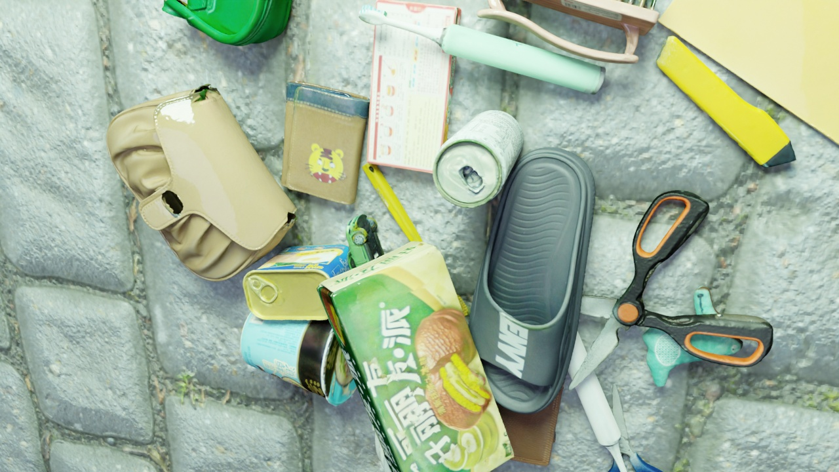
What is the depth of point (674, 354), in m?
0.582
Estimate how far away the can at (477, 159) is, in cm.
52.5
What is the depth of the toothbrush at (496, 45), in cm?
53.2
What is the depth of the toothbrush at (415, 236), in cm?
62.5
